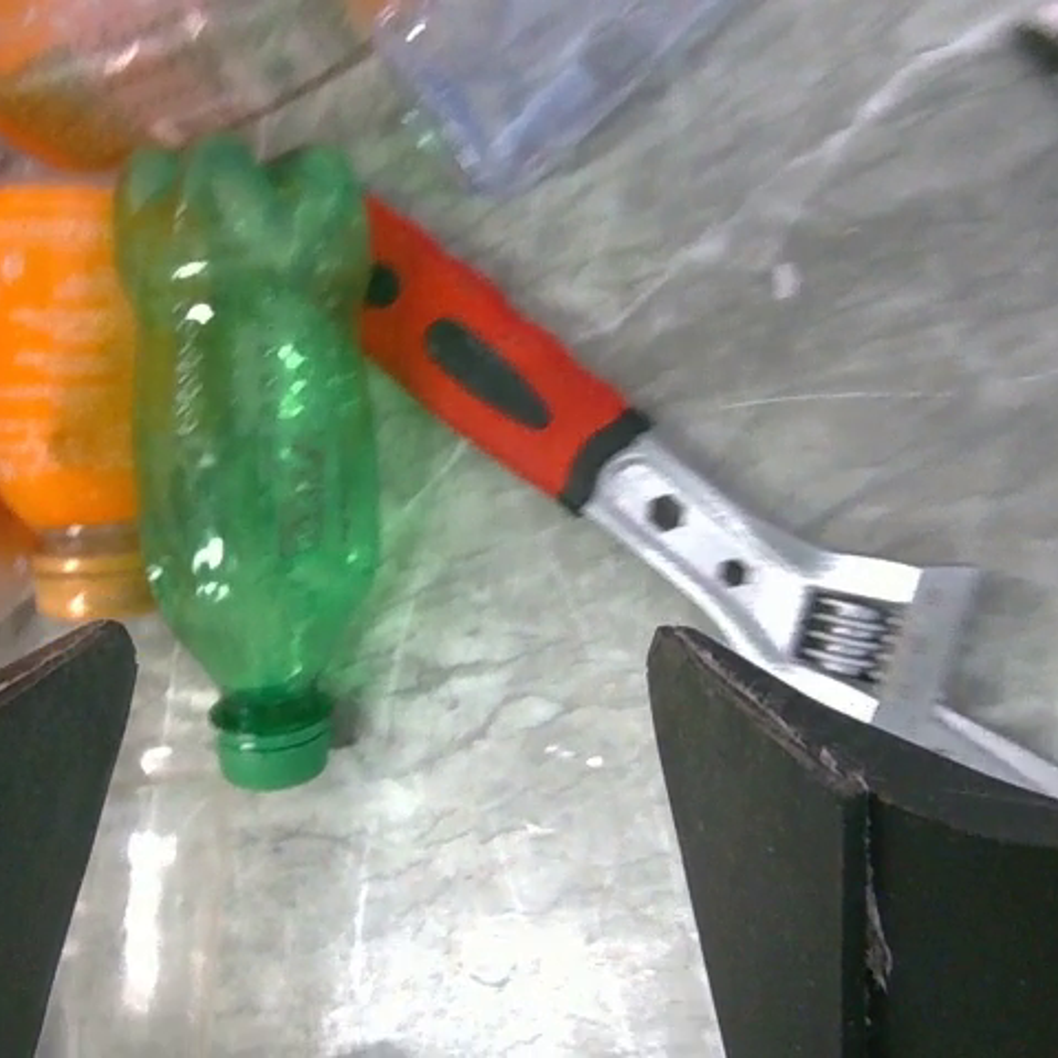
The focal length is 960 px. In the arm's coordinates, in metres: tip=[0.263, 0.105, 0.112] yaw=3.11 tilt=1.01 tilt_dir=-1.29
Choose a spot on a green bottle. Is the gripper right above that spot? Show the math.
Green bottle: pixel (254, 463)
Where the gripper would land: (587, 624)
Offset right in the image ~ -0.061 m
Offset up in the image ~ 0.038 m
Image right, in the arm's axes = (cos(yaw), sin(yaw)) = (cos(3.11), sin(3.11)) = (-1.000, 0.032)
Image up, in the arm's axes = (-sin(yaw), cos(yaw)) = (-0.032, -1.000)
Move = offset right * image right + offset up * image up = -0.061 * (-1.000, 0.032) + 0.038 * (-0.032, -1.000) = (0.060, -0.040) m
Target = tip + move = (0.263, 0.105) + (0.060, -0.040) = (0.323, 0.065) m
Distance to move = sqrt(0.060**2 + (-0.040)**2) = 0.072 m
Lined up (within 0.02 m)? 0.072 >= 0.02, so no
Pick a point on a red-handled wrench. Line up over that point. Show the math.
Red-handled wrench: pixel (512, 386)
Where the gripper would land: (587, 624)
Offset right in the image ~ -0.013 m
Offset up in the image ~ 0.058 m
Image right, in the arm's axes = (cos(yaw), sin(yaw)) = (cos(3.11), sin(3.11)) = (-1.000, 0.032)
Image up, in the arm's axes = (-sin(yaw), cos(yaw)) = (-0.032, -1.000)
Move = offset right * image right + offset up * image up = -0.013 * (-1.000, 0.032) + 0.058 * (-0.032, -1.000) = (0.011, -0.058) m
Target = tip + move = (0.263, 0.105) + (0.011, -0.058) = (0.274, 0.047) m
Distance to move = sqrt(0.011**2 + (-0.058)**2) = 0.059 m
Lined up to begin with (within 0.02 m)? 0.059 >= 0.02, so no
